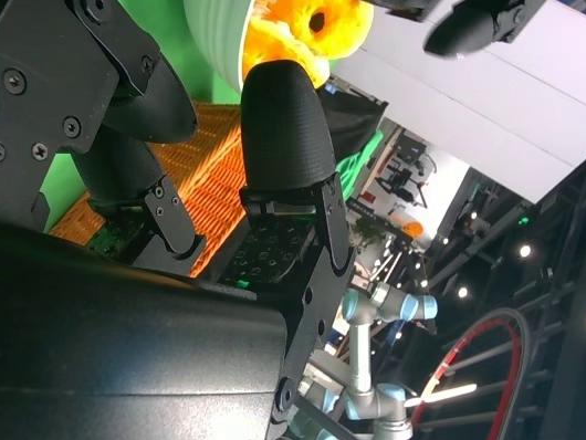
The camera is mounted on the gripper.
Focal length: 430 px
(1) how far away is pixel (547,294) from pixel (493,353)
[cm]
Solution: 91.6 cm.
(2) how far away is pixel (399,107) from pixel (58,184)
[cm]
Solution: 277.7 cm.
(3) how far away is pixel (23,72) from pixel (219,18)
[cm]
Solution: 29.8 cm.
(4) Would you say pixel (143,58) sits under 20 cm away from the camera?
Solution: Yes.
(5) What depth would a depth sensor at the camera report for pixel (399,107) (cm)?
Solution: 287.7 cm.
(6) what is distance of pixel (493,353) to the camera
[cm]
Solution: 477.7 cm.
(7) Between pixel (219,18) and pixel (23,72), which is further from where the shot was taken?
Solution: Pixel (219,18).
